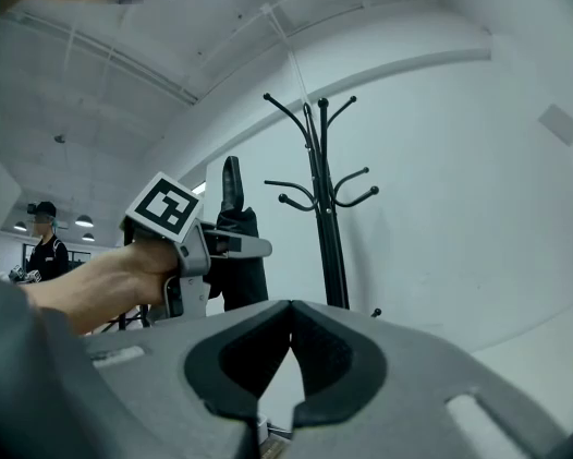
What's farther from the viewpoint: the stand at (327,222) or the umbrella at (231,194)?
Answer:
the stand
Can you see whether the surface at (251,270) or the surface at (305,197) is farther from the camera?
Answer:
the surface at (305,197)
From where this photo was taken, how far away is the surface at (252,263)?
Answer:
233 mm
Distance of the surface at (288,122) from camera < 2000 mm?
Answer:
yes
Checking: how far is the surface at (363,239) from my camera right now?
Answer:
664 mm
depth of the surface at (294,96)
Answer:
915 mm
